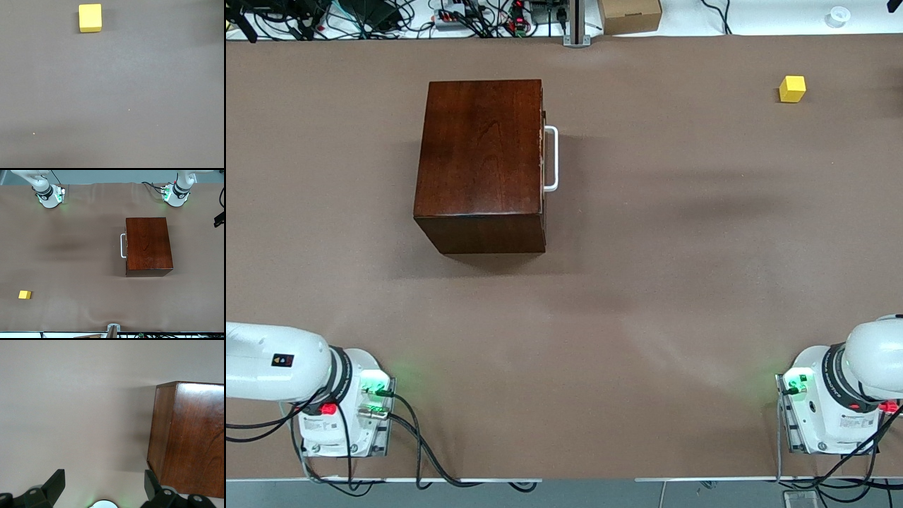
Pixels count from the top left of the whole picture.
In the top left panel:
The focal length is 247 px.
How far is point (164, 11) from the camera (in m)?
0.58
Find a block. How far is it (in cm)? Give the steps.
Pixel: (90, 16)
Edge pixels: (78, 18), (102, 18)
Size in the image = 102 − 78 = 24 px
Physical size ≈ 5.2 cm
Distance = focal length × physical size ÷ size in the image = 247 × 5.2 ÷ 24 = 53.5 cm
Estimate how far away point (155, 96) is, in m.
0.61
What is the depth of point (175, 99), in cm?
60.8
